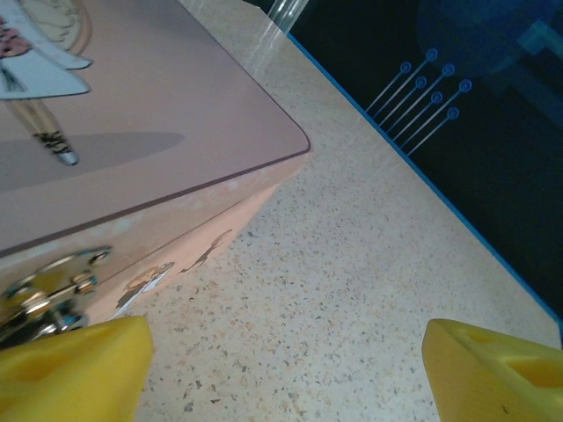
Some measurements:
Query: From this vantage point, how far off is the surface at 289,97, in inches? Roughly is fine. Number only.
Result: 17
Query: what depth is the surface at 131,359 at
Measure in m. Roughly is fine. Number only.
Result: 0.08
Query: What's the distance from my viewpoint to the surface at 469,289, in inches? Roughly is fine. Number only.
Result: 15
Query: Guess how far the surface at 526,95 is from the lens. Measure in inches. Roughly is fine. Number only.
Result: 19
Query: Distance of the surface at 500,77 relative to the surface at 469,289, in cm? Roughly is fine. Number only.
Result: 33
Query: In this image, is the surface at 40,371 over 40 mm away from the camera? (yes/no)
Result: yes
